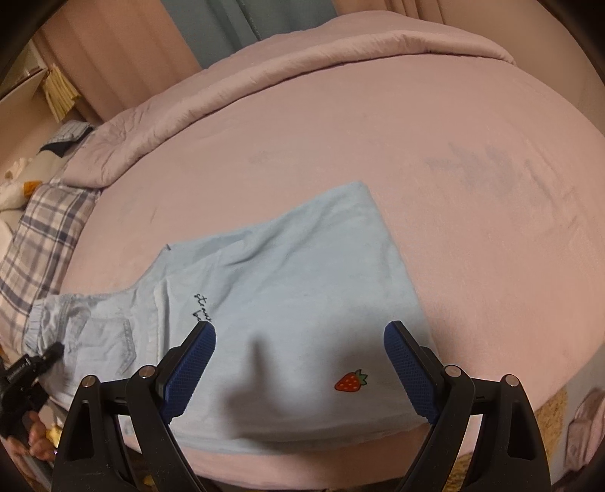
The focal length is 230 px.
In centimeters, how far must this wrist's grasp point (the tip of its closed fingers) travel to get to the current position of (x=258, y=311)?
5.7

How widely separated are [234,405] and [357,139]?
0.297m

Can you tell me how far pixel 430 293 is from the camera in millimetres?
138

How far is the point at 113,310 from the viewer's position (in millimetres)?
234

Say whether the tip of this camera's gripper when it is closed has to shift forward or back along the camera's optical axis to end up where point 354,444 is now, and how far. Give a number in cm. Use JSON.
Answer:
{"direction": "back", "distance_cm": 2.1}

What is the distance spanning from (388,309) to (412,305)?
17 mm

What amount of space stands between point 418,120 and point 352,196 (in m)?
0.171

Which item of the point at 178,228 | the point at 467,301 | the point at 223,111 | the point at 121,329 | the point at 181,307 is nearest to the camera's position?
the point at 467,301

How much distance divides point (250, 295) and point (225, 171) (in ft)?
0.708

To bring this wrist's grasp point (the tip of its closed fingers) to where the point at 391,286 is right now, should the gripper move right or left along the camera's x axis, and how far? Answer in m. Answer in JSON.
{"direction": "right", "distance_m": 0.060}

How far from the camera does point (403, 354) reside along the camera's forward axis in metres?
0.087

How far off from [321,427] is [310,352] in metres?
0.052

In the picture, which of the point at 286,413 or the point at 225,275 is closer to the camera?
the point at 286,413

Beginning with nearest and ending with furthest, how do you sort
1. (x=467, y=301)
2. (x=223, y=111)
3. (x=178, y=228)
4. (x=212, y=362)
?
(x=467, y=301), (x=212, y=362), (x=178, y=228), (x=223, y=111)

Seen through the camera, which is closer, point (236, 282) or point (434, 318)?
point (434, 318)

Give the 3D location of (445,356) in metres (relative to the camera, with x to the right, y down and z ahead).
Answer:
(0.090, 0.060, 0.115)

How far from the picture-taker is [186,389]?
0.243 ft

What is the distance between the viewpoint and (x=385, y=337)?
0.359 feet

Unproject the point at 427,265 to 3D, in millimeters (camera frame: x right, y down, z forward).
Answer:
(90, 4, 148)

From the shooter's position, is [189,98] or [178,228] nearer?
[178,228]

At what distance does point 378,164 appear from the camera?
0.704 ft

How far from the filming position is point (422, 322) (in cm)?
12.9

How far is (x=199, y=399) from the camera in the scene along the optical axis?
15.3 centimetres

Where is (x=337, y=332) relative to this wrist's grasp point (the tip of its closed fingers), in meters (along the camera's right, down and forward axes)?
(0.023, 0.012, 0.018)

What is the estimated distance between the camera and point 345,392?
12.6 cm

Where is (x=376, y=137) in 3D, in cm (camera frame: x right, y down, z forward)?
(8.9, -14.5, 23.9)

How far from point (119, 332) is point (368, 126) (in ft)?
1.362
